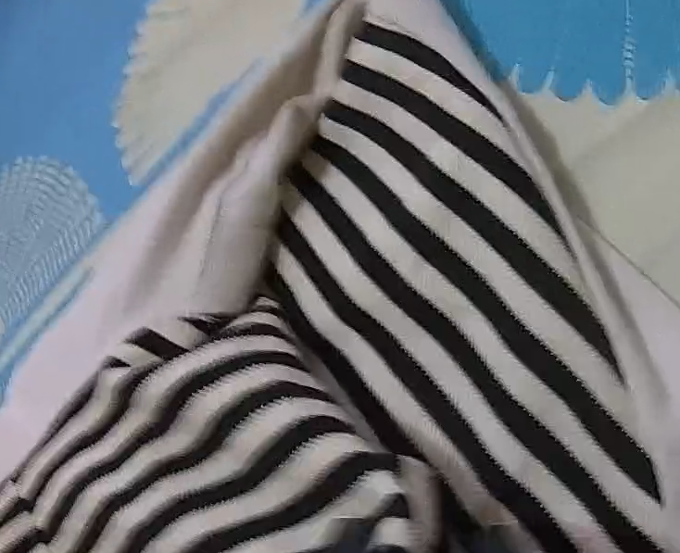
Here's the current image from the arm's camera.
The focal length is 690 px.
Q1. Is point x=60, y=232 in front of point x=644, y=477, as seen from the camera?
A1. No

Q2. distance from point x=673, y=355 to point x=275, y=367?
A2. Approximately 10.6 cm.

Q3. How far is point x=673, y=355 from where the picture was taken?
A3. Its depth is about 16.7 cm.

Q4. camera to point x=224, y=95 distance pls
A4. Roughly 31.8 cm.

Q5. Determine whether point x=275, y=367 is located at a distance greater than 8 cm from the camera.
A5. Yes

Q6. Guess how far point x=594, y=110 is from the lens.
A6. I'd estimate 21.3 cm.

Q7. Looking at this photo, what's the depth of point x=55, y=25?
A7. Roughly 46.6 cm from the viewpoint.

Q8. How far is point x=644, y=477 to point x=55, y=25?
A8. Estimated: 48.9 cm.

